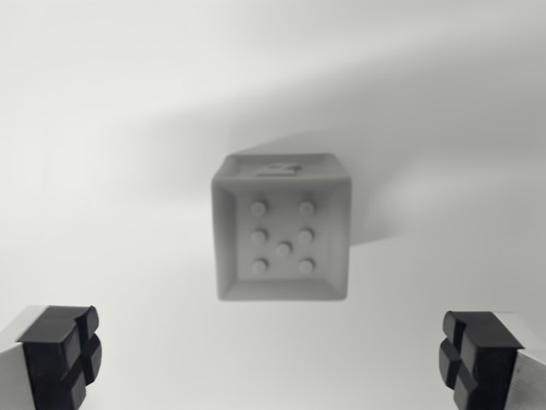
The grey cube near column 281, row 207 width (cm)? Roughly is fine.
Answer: 5 cm
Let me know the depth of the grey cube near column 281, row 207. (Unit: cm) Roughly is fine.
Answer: 17 cm
